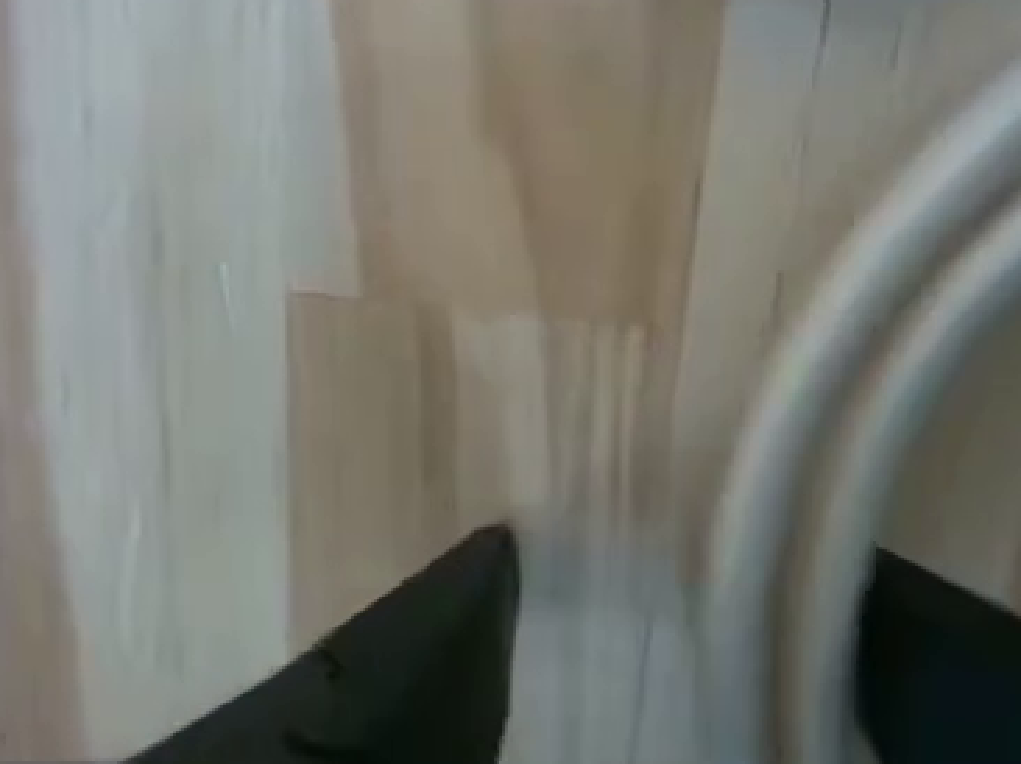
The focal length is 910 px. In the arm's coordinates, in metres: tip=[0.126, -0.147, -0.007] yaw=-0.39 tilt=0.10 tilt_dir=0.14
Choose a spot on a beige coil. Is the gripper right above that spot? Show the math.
Beige coil: at (793, 723)
Where the gripper would land: (677, 581)
Offset right in the picture ≈ 0.008 m
Offset up in the picture ≈ -0.007 m
Picture right, in the arm's axes = (cos(yaw), sin(yaw)) = (cos(-0.39), sin(-0.39)) = (0.925, -0.380)
Picture up, in the arm's axes = (-sin(yaw), cos(yaw)) = (0.380, 0.925)
Move = offset right × picture right + offset up × picture up = 0.008 × (0.925, -0.380) + (-0.007) × (0.380, 0.925) = (0.005, -0.010) m
Goal = tip + move = (0.126, -0.147) + (0.005, -0.010) = (0.131, -0.157) m
Distance to move = √(0.005² + (-0.010)²) = 0.011 m
Lined up (within 0.02 m)? 0.011 < 0.02, so yes
